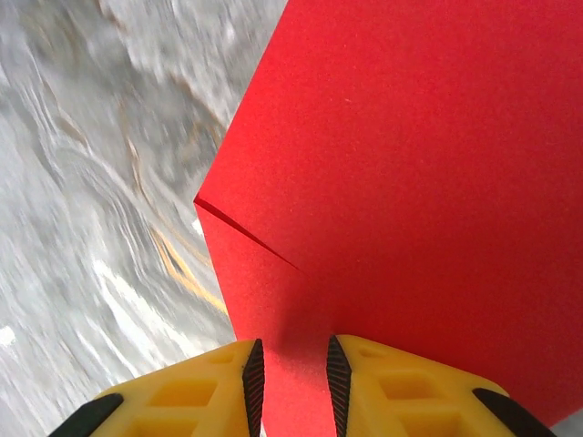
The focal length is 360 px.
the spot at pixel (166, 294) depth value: 111 mm.
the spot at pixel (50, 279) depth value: 128 mm.
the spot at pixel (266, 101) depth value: 84 mm.
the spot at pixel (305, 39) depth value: 78 mm.
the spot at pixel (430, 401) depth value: 59 mm.
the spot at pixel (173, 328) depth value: 113 mm.
